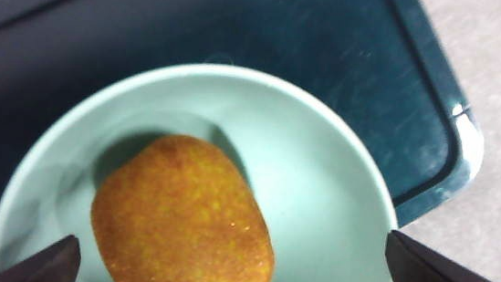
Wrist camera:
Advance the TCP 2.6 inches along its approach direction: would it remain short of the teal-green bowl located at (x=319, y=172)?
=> No.
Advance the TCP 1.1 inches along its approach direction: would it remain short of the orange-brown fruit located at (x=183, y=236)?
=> No.
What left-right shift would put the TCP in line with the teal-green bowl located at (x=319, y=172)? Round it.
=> Right by 3 centimeters.
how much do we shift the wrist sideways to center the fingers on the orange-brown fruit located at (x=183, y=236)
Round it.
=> Left by 2 centimeters.
